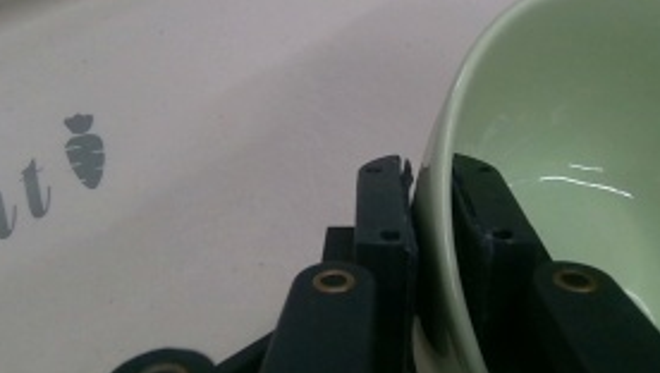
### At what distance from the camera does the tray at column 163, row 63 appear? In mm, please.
142 millimetres.

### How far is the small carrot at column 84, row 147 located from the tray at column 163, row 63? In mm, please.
31 millimetres.

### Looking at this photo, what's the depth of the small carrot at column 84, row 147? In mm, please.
128 millimetres.

